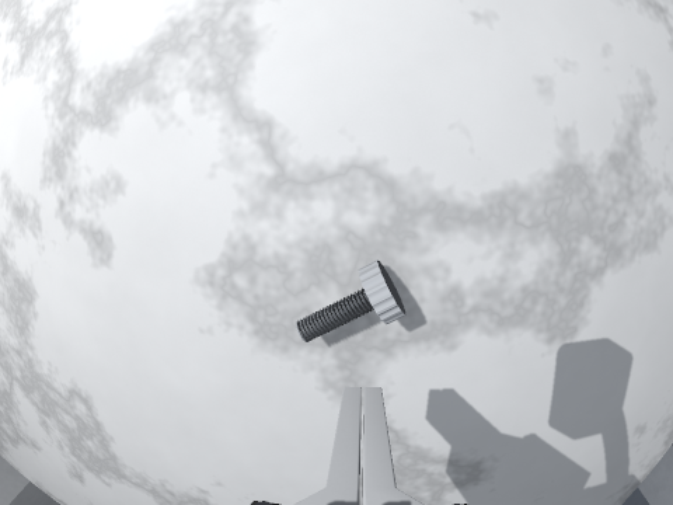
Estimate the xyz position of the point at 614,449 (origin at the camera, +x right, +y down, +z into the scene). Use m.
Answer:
(0.219, 0.159, 0.189)

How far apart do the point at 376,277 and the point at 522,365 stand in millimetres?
109

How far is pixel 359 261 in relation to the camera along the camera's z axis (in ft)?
0.571

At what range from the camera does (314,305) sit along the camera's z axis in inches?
7.16

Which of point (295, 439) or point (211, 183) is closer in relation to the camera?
point (211, 183)

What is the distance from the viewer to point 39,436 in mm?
257

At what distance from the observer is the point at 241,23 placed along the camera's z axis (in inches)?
5.96

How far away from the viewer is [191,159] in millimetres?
171

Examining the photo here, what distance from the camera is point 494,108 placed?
0.150 metres

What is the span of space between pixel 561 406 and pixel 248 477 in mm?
225

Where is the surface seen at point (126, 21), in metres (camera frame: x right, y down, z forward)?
(-0.127, -0.136, 0.155)

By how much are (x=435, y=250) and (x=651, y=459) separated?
0.991ft

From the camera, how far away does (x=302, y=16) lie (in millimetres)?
148

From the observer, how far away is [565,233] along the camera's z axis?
0.159m

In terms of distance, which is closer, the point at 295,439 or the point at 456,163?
the point at 456,163

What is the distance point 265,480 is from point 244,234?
0.591ft

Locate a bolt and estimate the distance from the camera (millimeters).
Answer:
[356, 305], 159 millimeters

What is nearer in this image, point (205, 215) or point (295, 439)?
point (205, 215)
